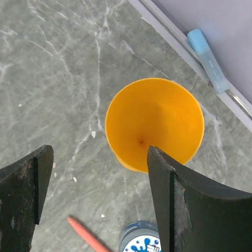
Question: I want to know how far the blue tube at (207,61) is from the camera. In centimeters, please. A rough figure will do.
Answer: 39cm

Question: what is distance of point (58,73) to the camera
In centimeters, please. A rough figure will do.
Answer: 38cm

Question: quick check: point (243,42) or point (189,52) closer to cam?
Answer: point (243,42)

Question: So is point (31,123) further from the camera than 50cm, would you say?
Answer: no

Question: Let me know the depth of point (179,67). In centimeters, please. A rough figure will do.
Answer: 39cm

